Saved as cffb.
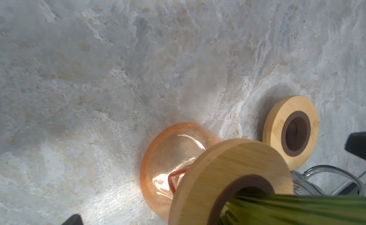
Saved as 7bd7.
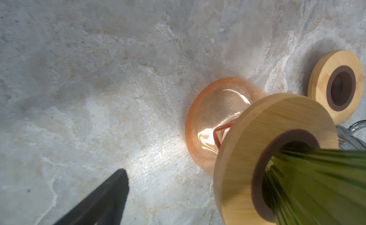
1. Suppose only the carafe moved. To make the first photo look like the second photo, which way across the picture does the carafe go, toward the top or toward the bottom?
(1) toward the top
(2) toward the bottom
(1) toward the top
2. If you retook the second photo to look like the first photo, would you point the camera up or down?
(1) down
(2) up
(2) up
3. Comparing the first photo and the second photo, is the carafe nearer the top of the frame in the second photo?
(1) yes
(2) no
(1) yes
